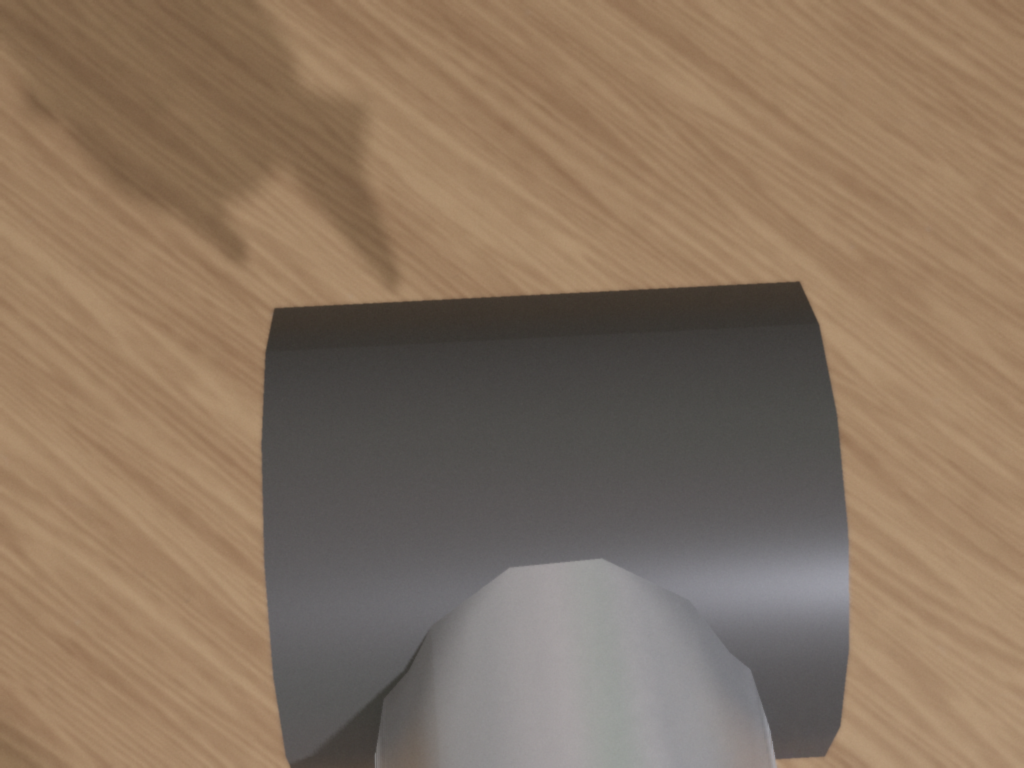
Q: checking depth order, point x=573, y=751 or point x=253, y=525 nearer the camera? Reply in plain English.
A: Point x=573, y=751 is closer to the camera.
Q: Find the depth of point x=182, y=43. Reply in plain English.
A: The camera is 83.7 centimetres from point x=182, y=43.
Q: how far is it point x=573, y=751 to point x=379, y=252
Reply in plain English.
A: It's about 60.7 centimetres.
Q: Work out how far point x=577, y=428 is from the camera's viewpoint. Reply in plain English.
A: It's roughly 23.6 centimetres from the lens.
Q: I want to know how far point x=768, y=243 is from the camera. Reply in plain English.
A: The camera is 81.5 centimetres from point x=768, y=243.
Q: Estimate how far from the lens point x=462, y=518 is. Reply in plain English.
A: About 23.4 centimetres from the camera.
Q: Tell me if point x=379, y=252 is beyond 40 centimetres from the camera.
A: Yes.
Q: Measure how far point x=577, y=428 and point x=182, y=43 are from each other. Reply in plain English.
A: It comes to 63.9 centimetres.
